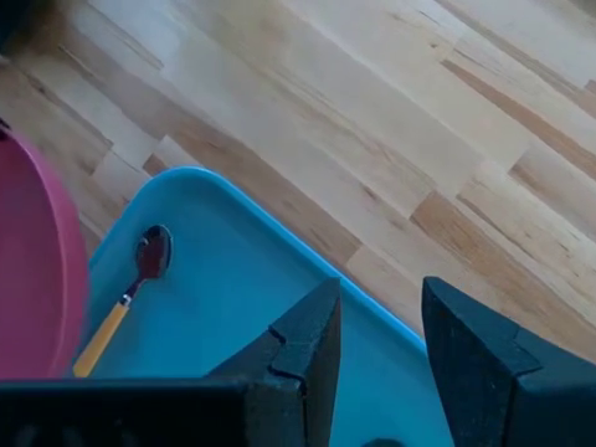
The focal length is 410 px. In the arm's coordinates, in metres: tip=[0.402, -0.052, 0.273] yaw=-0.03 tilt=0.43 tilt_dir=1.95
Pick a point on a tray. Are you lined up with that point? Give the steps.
Tray: at (245, 268)
Spot straight below the gripper: (412, 252)
Offset right in the picture ~ -0.166 m
Offset up in the picture ~ -0.017 m
Picture right, in the arm's axes = (cos(yaw), sin(yaw)) = (cos(-0.03), sin(-0.03)) = (1.000, -0.030)
Picture up, in the arm's axes = (-sin(yaw), cos(yaw)) = (0.030, 1.000)
Move = offset right * picture right + offset up * picture up = -0.166 * (1.000, -0.030) + (-0.017) * (0.030, 1.000) = (-0.167, -0.012) m
Target = tip + move = (0.402, -0.052) + (-0.167, -0.012) = (0.235, -0.064) m
Length of the move = sqrt((-0.167)**2 + (-0.012)**2) = 0.167 m
Lined up (within 0.02 m)? 0.167 >= 0.02, so no
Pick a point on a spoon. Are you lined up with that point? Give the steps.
Spoon: at (154, 248)
Spot straight below the gripper: (412, 252)
Offset right in the picture ~ -0.252 m
Offset up in the picture ~ 0.003 m
Picture right, in the arm's axes = (cos(yaw), sin(yaw)) = (cos(-0.03), sin(-0.03)) = (1.000, -0.030)
Picture up, in the arm's axes = (-sin(yaw), cos(yaw)) = (0.030, 1.000)
Move = offset right * picture right + offset up * picture up = -0.252 * (1.000, -0.030) + 0.003 * (0.030, 1.000) = (-0.252, 0.011) m
Target = tip + move = (0.402, -0.052) + (-0.252, 0.011) = (0.150, -0.041) m
Length of the move = sqrt((-0.252)**2 + 0.011**2) = 0.252 m
Lined up (within 0.02 m)? 0.252 >= 0.02, so no
